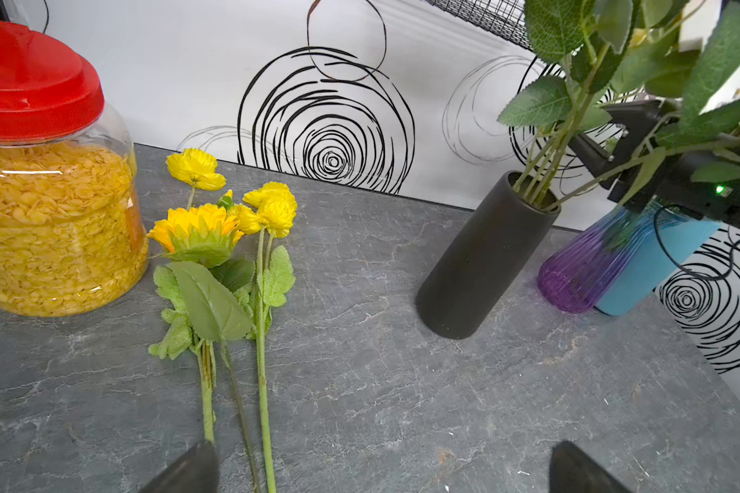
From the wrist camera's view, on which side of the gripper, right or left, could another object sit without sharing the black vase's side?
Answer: left
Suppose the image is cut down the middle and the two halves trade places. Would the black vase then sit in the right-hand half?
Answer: no
